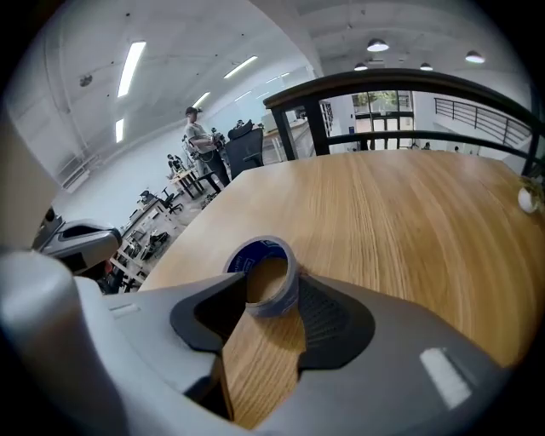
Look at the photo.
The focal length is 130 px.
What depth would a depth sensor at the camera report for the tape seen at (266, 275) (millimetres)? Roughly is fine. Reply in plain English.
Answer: In this image, the depth of the tape seen at (266, 275) is roughly 185 mm.
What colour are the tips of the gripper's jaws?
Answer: The tips of the gripper's jaws are black.
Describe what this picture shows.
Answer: A grey gripper with black tips is at a roll of tape on a wooden tabletop, with a person and office furniture in a bright white room behind.
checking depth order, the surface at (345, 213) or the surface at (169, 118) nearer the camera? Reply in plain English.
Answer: Comparing the surface at (345, 213) and the surface at (169, 118), the smaller distance from the camera belongs to the surface at (345, 213).
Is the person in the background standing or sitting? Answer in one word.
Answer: Standing
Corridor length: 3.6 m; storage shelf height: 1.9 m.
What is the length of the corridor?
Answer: The corridor is 3.6 m long.
